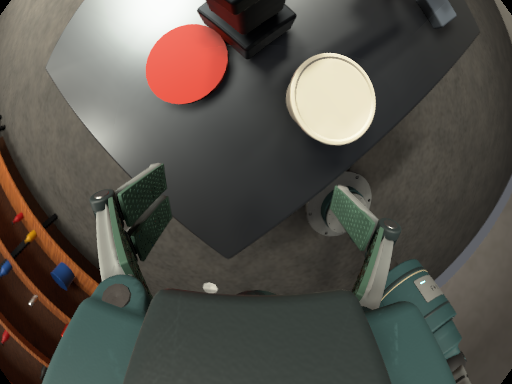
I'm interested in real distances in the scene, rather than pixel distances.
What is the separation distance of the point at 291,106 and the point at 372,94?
0.109 m

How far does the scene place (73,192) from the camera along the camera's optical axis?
1.267 metres

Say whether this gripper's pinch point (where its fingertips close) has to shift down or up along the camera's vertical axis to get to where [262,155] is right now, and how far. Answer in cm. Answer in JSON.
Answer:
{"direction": "up", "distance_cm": 6.0}

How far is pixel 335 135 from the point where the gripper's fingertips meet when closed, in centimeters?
12.7

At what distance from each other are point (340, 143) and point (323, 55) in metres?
0.108

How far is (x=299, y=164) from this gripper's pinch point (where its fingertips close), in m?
0.150

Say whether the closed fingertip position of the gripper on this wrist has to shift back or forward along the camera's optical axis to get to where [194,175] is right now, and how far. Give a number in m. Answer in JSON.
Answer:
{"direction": "forward", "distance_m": 0.125}

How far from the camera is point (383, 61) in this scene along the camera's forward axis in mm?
216

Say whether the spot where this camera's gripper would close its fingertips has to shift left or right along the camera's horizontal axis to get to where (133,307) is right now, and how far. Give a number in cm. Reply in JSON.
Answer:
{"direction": "left", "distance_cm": 2.8}

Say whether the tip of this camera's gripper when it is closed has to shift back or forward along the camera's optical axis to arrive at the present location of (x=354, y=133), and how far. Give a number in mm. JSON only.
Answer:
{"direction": "forward", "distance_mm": 28}

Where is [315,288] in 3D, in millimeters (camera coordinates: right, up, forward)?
(657, -1065, 1812)

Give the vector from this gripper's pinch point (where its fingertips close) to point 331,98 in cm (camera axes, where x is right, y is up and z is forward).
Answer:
(9.3, 11.1, 1.1)

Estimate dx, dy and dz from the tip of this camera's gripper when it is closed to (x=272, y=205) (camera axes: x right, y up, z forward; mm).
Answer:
(34, -21, 151)

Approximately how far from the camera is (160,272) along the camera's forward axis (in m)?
1.674

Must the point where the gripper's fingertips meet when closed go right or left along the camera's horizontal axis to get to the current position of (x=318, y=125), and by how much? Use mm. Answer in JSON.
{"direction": "right", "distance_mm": 78}

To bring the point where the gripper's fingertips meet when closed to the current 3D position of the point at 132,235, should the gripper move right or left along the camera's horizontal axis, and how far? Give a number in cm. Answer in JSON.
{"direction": "left", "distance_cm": 8.5}

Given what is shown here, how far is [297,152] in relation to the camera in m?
0.288

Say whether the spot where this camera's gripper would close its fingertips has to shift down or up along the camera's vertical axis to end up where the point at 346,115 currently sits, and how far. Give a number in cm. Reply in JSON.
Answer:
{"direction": "up", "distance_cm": 9.5}

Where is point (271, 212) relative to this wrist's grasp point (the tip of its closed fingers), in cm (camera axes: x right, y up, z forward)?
(3.3, -3.4, 15.7)

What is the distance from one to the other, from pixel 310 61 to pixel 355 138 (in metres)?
0.107
